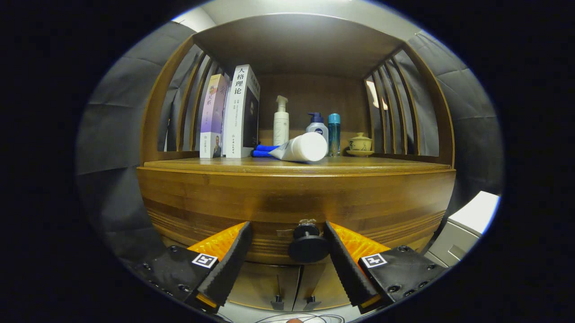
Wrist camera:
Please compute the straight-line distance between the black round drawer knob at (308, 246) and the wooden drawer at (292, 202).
About 2.0 inches, straight-line.
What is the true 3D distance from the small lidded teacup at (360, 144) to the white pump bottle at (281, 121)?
Roughly 9.2 inches.
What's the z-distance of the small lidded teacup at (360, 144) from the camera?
It's 15.1 inches away.
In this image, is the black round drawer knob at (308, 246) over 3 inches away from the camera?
Yes
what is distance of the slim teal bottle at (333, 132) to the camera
Around 15.2 inches.
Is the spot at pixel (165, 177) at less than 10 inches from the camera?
Yes
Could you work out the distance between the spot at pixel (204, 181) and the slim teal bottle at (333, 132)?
It's about 13.8 inches.
